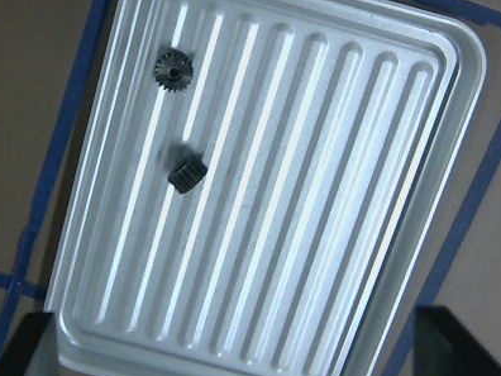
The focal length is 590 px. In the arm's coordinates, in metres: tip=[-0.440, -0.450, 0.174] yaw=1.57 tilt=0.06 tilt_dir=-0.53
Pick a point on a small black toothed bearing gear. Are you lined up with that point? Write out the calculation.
Small black toothed bearing gear: at (190, 172)
Spot straight below the gripper: (219, 160)
Offset right in the image ≈ -0.016 m
Offset up in the image ≈ -0.004 m
Image right, in the arm's axes = (cos(yaw), sin(yaw)) = (cos(1.57), sin(1.57)) = (0.001, 1.000)
Image up, in the arm's axes = (-sin(yaw), cos(yaw)) = (-1.000, 0.001)
Move = offset right × image right + offset up × image up = -0.016 × (0.001, 1.000) + (-0.004) × (-1.000, 0.001) = (0.004, -0.016) m
New position = tip + move = (-0.440, -0.450) + (0.004, -0.016) = (-0.436, -0.466) m
Length of the move = √(0.004² + (-0.016)²) = 0.016 m
Lined up (within 0.02 m)? 0.016 < 0.02, so yes
